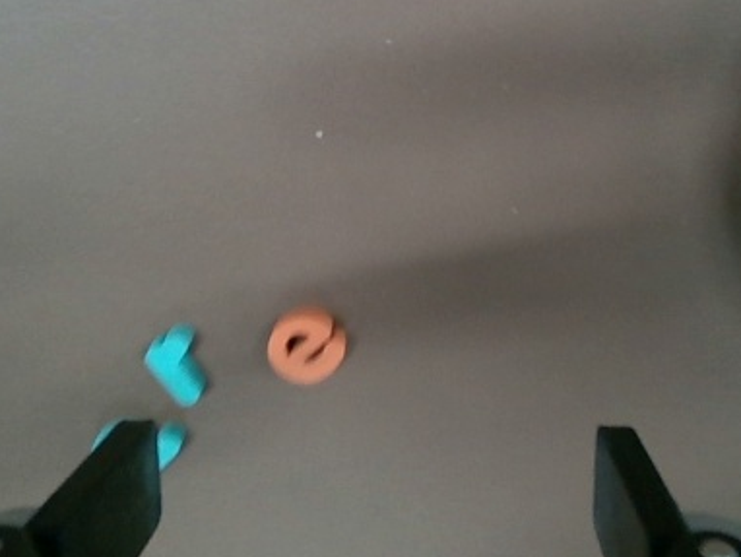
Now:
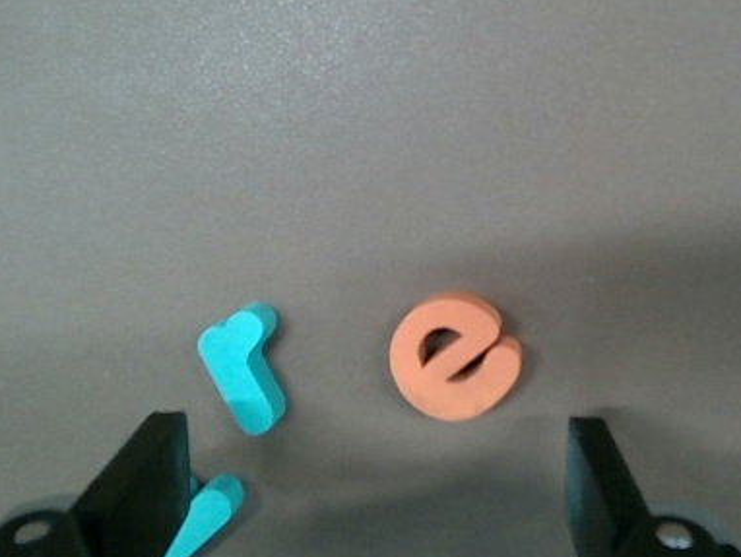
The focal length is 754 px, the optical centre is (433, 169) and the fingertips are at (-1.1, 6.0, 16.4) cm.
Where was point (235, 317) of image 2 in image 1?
[168, 337]
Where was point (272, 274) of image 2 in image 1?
[187, 303]
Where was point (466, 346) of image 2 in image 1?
[312, 343]
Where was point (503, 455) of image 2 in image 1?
[339, 397]
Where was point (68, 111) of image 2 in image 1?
[25, 216]
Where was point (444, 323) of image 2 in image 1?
[298, 332]
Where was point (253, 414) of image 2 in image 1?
[185, 394]
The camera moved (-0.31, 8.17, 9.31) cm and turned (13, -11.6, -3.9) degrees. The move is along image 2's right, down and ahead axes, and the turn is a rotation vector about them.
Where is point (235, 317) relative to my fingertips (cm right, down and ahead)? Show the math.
Same point in image 1: (168, 337)
Lens distortion: small
With the camera's turn undone = (168, 337) rotated by (-13, 11.6, 3.9) degrees = (301, 501)
Parallax in y = 501 - 317 = 184 px
Pixels from centre = 501 - 169 = 332 px
Depth = (focal length × move down - pixels from centre × move ahead) / parallax = (754 × 8.17 - 332 × 9.31) / 184 = (6160.18 - 3090.92) / 184 = 3069.26 / 184 = 16.7 cm
Right of the camera = (x - centre x) × depth / focal length = (235 - 433) × 16.7 / 754 = -4.4 cm
Down from the camera = (y - centre y) × depth / focal length = (317 - 169) × 16.7 / 754 = 3.3 cm
Offset = (right, down, depth) - fingertips = (-4.4, 3.3, 16.7) - (-1.1, 6.0, 16.4) = (-3.3, -2.7, 0.3) cm
Would closing now pinch that exact spot? no
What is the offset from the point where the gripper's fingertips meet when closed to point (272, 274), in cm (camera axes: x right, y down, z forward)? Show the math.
Same point in image 1: (187, 303)
Lens distortion: small
With the camera's turn undone = (187, 303) rotated by (-13, 11.6, 3.9) degrees = (323, 467)
Parallax in y = 467 - 274 = 193 px
Pixels from centre = 467 - 169 = 298 px
Depth = (focal length × move down - pixels from centre × move ahead) / parallax = (754 × 8.17 - 298 × 9.31) / 193 = (6160.18 - 2774.38) / 193 = 3385.8 / 193 = 17.5 cm
Right of the camera = (x - centre x) × depth / focal length = (272 - 433) × 17.5 / 754 = -3.7 cm
Down from the camera = (y - centre y) × depth / focal length = (274 - 169) × 17.5 / 754 = 2.4 cm
Offset = (right, down, depth) - fingertips = (-3.7, 2.4, 17.5) - (-1.1, 6.0, 16.4) = (-2.6, -3.6, 1.1) cm
Would closing now pinch that exact spot? no
